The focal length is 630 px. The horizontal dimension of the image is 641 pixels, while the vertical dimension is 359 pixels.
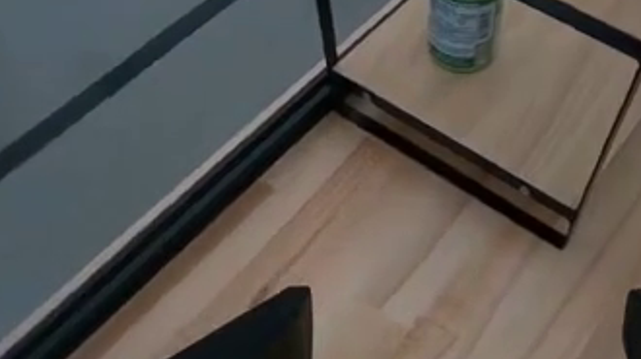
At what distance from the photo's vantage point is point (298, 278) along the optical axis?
414mm

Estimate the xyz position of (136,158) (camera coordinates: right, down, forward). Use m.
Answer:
(-0.465, -0.052, 1.732)

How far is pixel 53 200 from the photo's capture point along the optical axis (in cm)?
168.6

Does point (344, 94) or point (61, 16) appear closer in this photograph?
point (344, 94)

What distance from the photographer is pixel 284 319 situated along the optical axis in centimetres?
9.2

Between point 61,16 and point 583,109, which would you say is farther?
point 61,16

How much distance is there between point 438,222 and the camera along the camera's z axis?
16.70 inches

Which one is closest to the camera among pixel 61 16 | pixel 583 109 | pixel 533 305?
pixel 533 305

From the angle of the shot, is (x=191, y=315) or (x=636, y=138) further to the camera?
(x=636, y=138)

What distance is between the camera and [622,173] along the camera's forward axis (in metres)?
0.426

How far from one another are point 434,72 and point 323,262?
15.3cm

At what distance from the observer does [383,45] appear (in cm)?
46.0

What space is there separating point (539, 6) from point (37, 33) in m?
2.030

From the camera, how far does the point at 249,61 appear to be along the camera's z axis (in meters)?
1.886

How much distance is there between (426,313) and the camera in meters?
0.388

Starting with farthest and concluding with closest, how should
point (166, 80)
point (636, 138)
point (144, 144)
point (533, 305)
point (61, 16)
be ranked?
point (61, 16), point (166, 80), point (144, 144), point (636, 138), point (533, 305)

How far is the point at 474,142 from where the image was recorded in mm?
403

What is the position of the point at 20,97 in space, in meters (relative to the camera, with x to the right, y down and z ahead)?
(-0.815, -0.221, 1.903)

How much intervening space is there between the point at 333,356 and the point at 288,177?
0.454 ft

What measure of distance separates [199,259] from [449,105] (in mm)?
196

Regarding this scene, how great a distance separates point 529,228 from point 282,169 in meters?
0.180

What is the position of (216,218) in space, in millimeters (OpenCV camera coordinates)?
(-69, 27, 449)

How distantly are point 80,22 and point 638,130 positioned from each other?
1920 millimetres
